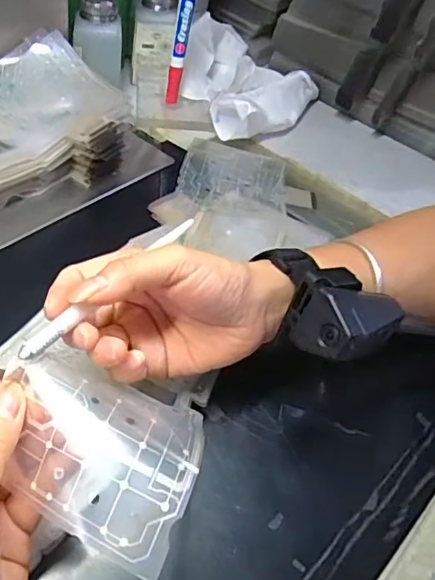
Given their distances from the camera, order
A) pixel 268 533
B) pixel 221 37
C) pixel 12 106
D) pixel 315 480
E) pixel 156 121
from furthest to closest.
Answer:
pixel 221 37 > pixel 156 121 > pixel 12 106 > pixel 315 480 > pixel 268 533

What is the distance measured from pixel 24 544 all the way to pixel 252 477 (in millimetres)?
130

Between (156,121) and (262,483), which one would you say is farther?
(156,121)

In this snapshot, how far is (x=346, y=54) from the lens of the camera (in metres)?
0.58

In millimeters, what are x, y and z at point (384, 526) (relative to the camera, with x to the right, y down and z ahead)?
(86, 126, 299)

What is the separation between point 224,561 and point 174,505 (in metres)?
0.08

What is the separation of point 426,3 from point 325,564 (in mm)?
461

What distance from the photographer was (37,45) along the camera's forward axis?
1.549 ft

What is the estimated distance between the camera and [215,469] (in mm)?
297

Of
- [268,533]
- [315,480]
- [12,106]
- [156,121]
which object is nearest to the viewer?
[268,533]

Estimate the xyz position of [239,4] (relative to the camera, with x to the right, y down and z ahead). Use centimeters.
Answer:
(2.5, -37.2, 65.5)

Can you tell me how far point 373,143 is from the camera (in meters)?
0.60

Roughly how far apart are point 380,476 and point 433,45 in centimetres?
39.7

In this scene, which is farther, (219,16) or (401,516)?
(219,16)

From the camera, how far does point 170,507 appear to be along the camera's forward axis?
208 mm

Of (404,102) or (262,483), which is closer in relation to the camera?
(262,483)

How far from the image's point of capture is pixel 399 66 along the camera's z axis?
0.54 meters

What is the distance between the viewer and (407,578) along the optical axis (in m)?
0.29

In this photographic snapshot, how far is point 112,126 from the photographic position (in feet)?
1.47

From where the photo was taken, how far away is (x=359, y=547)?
28.9cm

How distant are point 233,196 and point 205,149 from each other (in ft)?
0.29

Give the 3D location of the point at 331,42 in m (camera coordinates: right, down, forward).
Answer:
(0.123, -0.281, 0.588)

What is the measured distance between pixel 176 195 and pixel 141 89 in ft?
0.68
